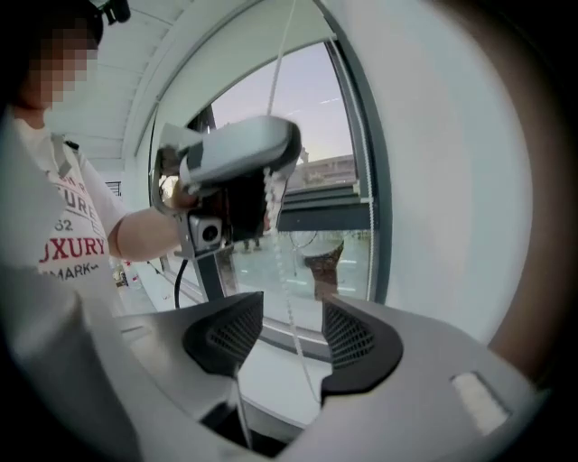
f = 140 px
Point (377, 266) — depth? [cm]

Around 32 cm

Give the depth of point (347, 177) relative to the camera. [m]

Around 0.35 m

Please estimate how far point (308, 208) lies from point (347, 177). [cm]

Around 14 cm

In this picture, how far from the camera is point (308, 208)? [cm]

Around 41 cm

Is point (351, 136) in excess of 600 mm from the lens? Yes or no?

No

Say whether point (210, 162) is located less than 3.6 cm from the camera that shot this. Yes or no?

No

